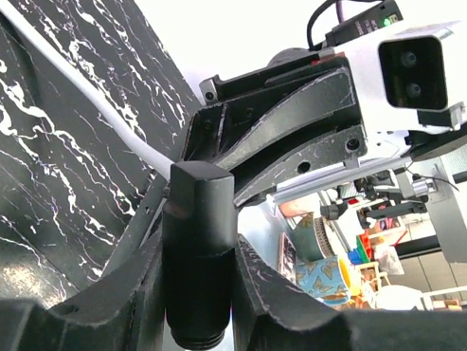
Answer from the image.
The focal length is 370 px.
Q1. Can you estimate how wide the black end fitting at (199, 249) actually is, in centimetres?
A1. 2 cm

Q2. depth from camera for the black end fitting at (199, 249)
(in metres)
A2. 0.12 m

